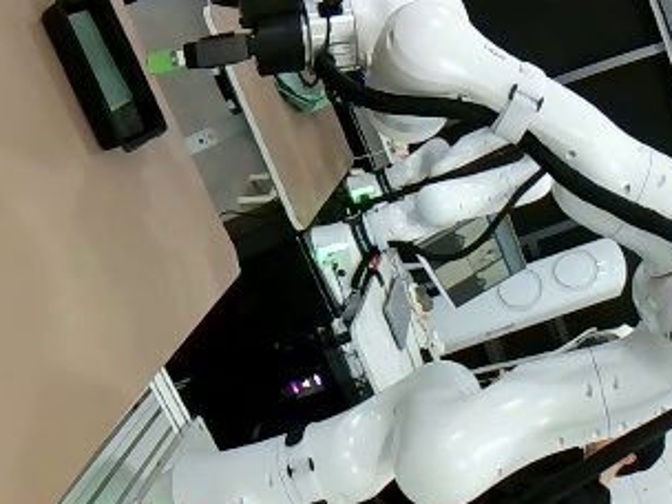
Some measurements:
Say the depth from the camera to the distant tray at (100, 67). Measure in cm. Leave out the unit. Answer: 85.0
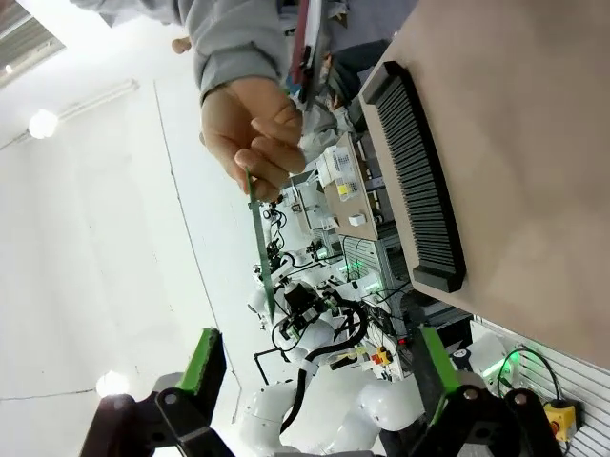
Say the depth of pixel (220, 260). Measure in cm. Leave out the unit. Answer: 507.9
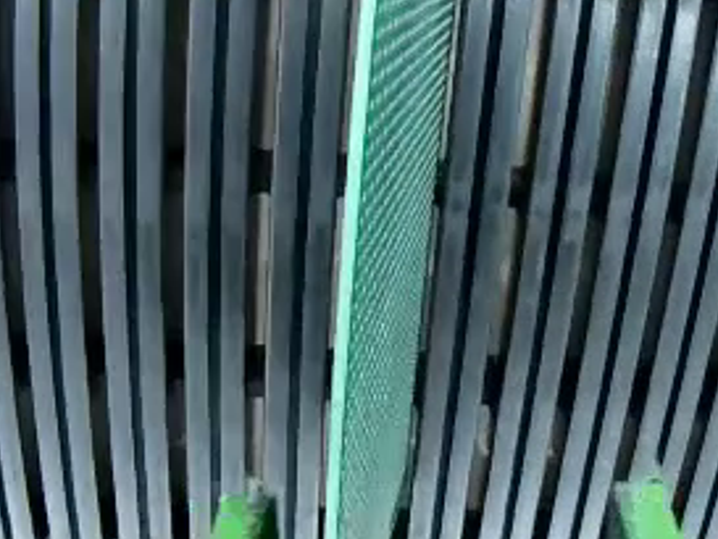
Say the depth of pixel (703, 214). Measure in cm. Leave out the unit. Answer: 17.6
